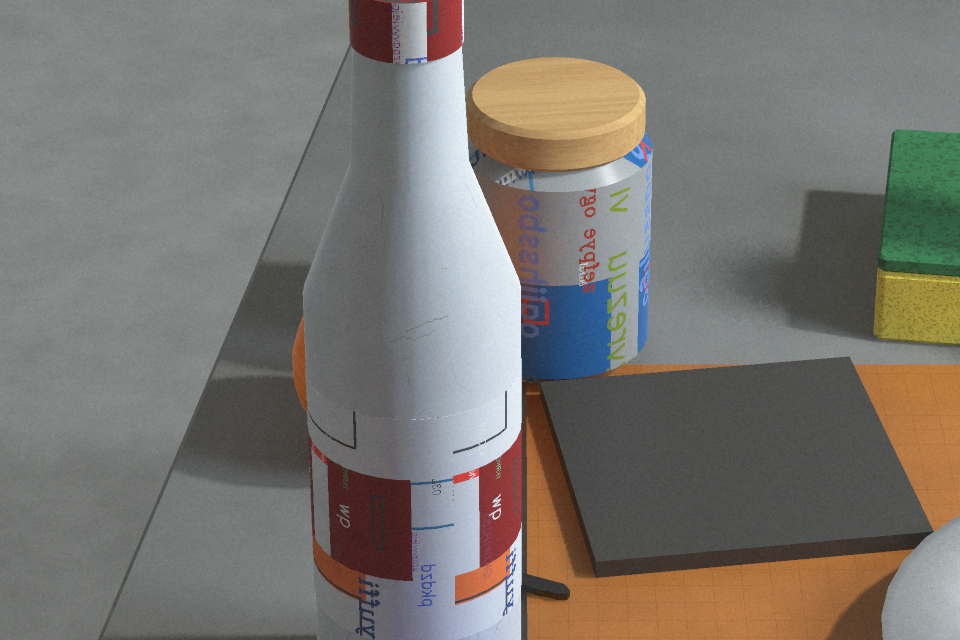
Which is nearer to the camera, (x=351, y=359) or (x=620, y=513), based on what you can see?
(x=351, y=359)

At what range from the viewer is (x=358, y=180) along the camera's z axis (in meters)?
0.829

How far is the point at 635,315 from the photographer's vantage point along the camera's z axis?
3.506ft

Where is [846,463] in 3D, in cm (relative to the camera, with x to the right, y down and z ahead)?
(12.0, 4.7, 101.8)

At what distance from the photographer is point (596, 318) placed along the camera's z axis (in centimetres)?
105.6

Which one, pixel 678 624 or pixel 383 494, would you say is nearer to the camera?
pixel 383 494

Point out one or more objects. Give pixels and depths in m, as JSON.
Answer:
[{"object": "jar", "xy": [568, 207], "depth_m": 1.031}]

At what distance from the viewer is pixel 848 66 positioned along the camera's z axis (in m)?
1.291

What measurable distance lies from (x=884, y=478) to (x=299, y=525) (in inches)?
7.47

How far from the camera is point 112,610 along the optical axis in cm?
96.5

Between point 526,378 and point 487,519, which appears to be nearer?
point 487,519

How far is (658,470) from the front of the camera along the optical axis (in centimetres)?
101.5

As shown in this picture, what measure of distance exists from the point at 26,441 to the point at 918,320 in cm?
162.9

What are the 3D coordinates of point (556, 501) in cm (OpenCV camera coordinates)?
(2.5, 5.9, 101.1)

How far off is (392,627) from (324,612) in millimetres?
26

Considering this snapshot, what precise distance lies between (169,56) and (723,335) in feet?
7.295

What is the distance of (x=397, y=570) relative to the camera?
0.868 m

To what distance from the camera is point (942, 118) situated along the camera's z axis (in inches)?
49.21
